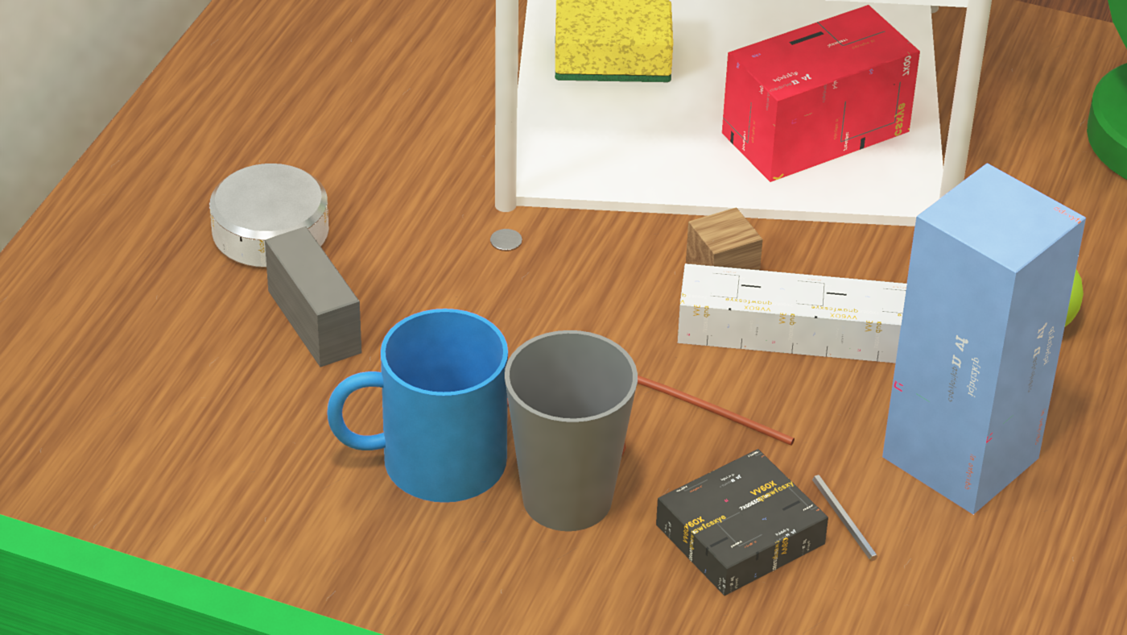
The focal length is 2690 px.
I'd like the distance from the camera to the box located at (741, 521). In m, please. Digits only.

1.73

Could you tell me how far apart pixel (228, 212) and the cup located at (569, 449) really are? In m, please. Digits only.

0.38

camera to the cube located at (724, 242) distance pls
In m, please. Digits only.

1.92

